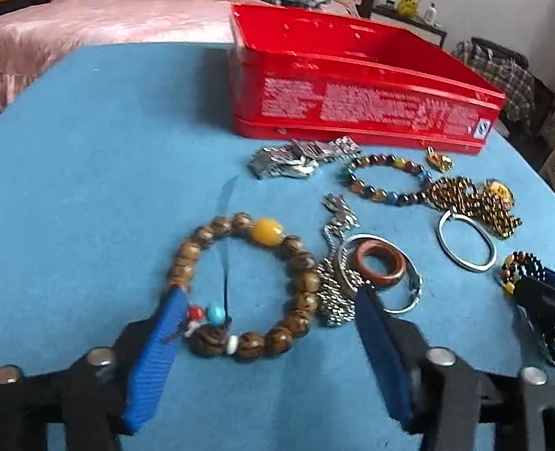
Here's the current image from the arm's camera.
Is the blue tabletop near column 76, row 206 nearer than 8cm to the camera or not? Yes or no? No
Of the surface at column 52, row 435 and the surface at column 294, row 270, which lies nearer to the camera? The surface at column 52, row 435
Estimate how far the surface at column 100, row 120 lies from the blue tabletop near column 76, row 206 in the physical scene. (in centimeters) 10.5cm
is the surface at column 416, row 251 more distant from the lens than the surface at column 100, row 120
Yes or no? No
